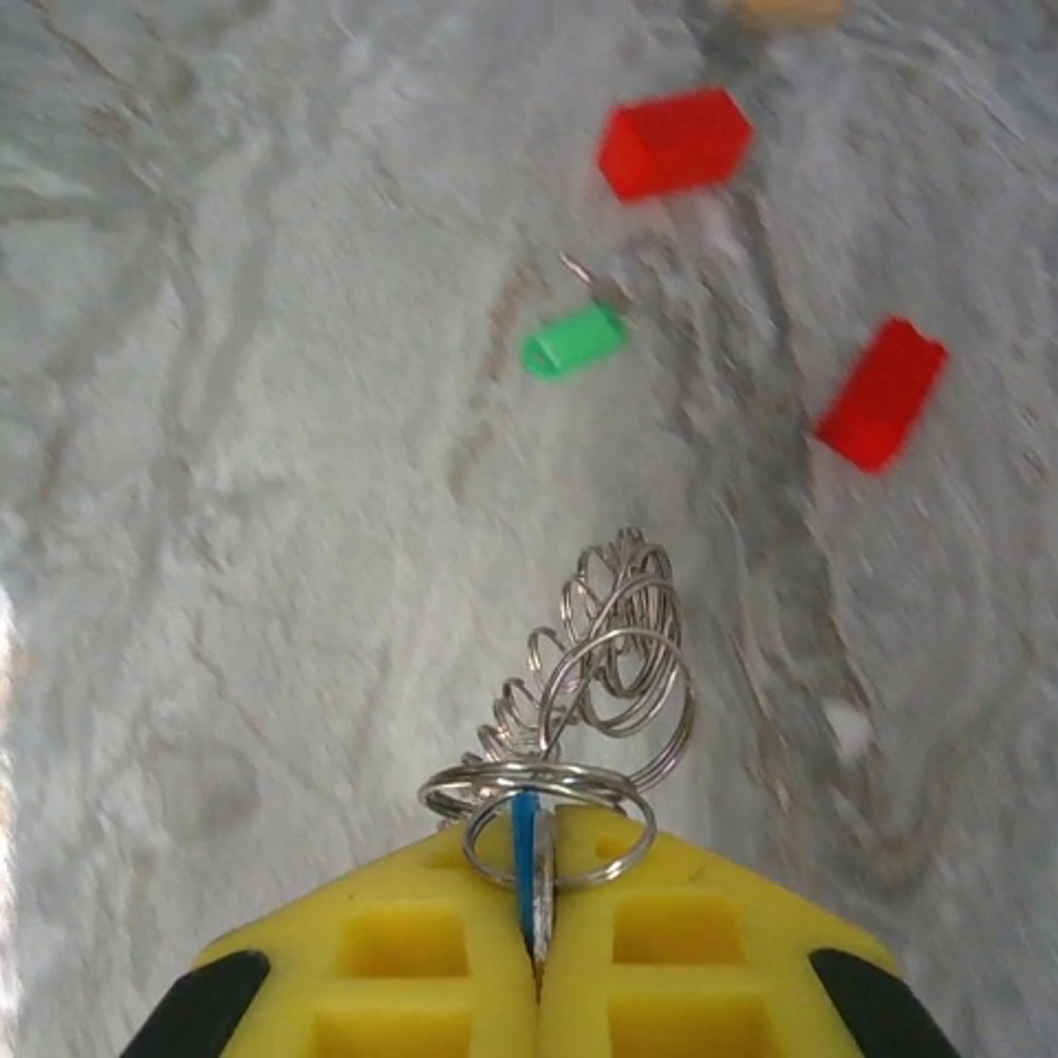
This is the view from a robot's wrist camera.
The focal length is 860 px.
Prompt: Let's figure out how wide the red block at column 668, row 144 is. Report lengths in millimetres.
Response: Something like 39 mm.

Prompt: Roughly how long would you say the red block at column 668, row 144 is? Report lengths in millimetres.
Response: Looks like 68 mm.

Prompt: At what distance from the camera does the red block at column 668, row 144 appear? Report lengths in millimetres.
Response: Around 364 mm.

